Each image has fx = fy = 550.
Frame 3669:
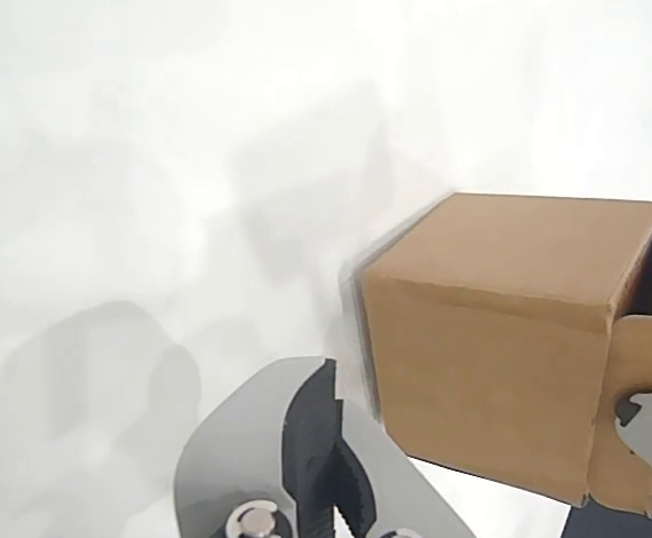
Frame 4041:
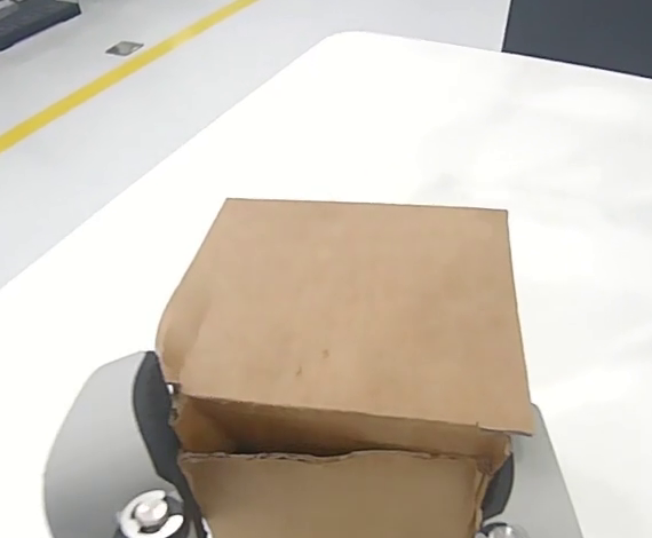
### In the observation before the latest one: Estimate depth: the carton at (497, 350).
6.8 inches

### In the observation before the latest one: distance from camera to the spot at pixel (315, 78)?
7.0 inches

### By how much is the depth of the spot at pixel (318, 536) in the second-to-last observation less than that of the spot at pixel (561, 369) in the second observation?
5.4 inches

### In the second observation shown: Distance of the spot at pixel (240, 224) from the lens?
6.1 inches

